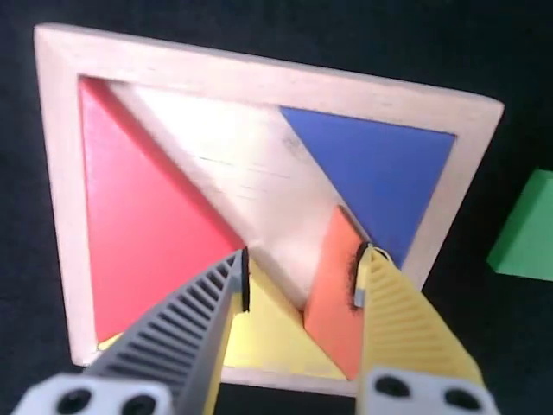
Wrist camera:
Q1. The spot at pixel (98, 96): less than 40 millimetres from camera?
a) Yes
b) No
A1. b

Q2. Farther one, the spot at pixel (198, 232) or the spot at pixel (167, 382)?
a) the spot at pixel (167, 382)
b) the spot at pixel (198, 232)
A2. b

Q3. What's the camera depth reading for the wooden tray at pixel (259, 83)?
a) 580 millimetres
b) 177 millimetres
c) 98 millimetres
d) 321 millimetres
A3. c

